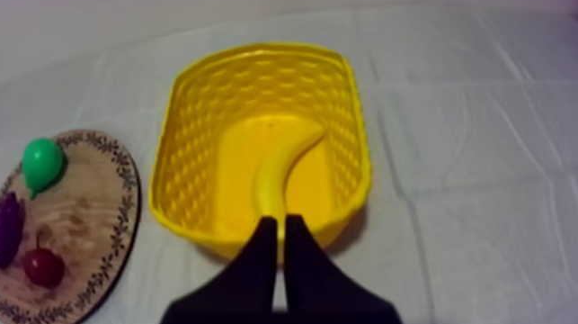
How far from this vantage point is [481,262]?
12.15 inches

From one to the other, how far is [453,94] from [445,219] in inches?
7.53

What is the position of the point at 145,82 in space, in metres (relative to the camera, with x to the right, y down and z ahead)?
(-0.228, -0.126, 0.512)

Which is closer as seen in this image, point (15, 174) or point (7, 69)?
point (15, 174)

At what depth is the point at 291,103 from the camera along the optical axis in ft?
1.376

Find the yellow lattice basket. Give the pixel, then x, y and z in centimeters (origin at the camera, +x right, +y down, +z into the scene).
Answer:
(194, 127), at (-10.3, -3.8, 37.1)

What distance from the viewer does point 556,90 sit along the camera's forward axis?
426 mm

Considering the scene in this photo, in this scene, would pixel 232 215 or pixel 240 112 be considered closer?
pixel 232 215

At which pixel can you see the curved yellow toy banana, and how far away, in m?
(283, 167), 0.384 m

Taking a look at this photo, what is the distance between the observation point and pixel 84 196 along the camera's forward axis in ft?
1.310

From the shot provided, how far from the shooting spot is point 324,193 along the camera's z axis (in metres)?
0.369

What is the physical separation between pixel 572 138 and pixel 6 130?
0.954 meters

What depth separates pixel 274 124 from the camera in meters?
0.429

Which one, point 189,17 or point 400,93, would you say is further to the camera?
point 189,17

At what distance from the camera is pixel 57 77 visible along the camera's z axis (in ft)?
1.855

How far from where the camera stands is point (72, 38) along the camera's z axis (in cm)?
57.6

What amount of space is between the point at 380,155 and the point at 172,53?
0.380 metres

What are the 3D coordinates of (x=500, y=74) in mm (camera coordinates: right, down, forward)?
(322, -134, 452)

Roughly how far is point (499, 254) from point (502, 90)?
0.253 metres
